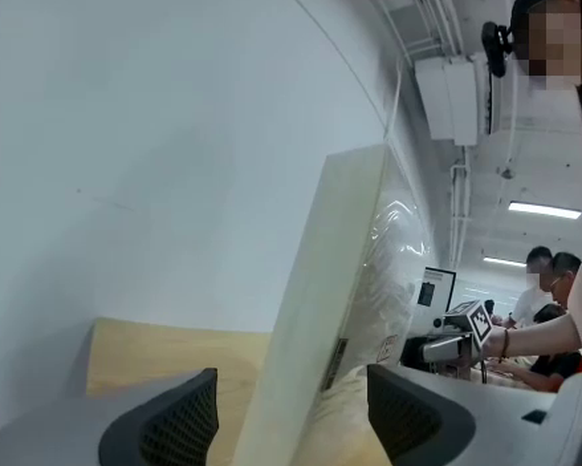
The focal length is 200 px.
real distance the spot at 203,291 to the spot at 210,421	48.7 centimetres.
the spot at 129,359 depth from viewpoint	25.1 centimetres.
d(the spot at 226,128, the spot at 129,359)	57.6 centimetres.
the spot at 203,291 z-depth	49.8 centimetres.
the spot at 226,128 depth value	51.9 centimetres.
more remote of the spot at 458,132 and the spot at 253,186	The spot at 458,132.
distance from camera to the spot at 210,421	6.0 centimetres.
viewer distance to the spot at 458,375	21.7 centimetres.
